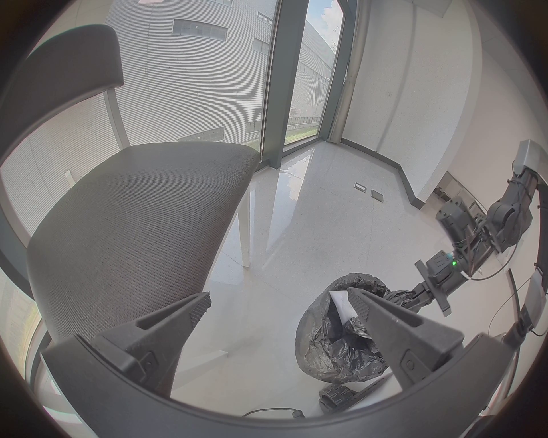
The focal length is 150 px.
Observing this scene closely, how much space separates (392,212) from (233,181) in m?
1.286

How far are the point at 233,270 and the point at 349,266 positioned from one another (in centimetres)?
50.7

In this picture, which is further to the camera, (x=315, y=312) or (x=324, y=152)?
(x=324, y=152)

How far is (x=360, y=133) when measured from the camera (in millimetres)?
1971

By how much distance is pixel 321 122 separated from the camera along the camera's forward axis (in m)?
1.951

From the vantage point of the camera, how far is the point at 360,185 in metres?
1.195

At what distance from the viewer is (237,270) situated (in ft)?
1.788

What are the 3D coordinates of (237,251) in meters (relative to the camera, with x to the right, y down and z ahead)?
(-0.156, 0.132, 0.605)

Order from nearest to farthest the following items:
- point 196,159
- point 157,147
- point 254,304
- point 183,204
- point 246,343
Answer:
point 183,204 < point 196,159 < point 157,147 < point 246,343 < point 254,304

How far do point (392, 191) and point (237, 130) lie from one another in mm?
1547

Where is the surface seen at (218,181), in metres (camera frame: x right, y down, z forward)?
(-0.065, -0.045, 0.163)

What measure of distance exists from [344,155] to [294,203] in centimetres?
141.9

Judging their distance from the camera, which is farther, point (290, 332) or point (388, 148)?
point (388, 148)

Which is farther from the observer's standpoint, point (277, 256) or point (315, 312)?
point (277, 256)

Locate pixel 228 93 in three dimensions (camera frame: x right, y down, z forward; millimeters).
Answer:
(-239, -667, 609)

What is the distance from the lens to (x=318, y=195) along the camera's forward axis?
3.198 ft

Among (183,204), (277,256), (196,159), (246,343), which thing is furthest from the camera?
(277,256)

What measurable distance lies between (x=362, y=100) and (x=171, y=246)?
280.8 centimetres

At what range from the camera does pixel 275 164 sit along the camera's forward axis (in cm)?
112.9

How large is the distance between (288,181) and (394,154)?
2.135m

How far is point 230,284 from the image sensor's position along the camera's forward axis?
502mm

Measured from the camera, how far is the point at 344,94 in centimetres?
154.6

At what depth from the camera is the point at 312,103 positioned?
1442 millimetres
